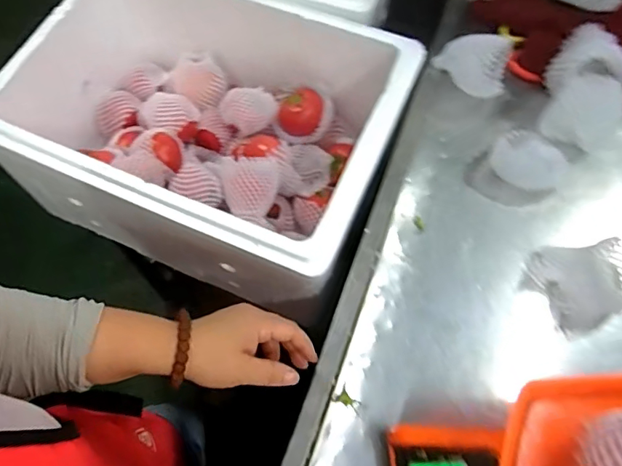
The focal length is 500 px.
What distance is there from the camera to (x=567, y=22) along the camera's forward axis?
2.208 feet

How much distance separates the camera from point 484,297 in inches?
22.14

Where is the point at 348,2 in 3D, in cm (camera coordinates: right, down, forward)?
(5.0, -31.7, 70.2)

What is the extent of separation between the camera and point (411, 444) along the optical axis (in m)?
0.459

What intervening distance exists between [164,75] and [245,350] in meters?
0.613

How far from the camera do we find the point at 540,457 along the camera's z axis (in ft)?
1.290

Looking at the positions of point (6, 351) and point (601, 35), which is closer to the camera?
point (6, 351)

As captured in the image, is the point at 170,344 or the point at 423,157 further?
the point at 423,157

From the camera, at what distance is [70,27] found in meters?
0.701

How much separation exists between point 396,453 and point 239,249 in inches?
10.30

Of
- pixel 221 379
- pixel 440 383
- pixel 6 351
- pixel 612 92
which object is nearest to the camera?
pixel 6 351

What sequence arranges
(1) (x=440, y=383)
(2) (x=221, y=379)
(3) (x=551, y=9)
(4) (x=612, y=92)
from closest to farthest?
(2) (x=221, y=379) < (1) (x=440, y=383) < (4) (x=612, y=92) < (3) (x=551, y=9)

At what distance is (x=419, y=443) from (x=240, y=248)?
267mm

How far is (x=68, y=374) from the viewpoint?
1.238ft

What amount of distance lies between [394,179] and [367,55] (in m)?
0.206

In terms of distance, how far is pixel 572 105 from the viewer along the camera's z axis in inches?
24.08

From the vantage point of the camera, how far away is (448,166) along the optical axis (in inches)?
24.91

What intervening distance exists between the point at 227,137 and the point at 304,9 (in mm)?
228

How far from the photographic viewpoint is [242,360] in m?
0.424

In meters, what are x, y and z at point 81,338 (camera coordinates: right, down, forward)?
(-0.177, 0.082, 0.374)

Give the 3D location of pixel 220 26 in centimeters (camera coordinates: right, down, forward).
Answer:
(-14.0, -31.6, 76.7)

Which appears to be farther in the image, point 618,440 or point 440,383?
point 440,383

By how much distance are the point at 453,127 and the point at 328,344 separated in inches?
13.00
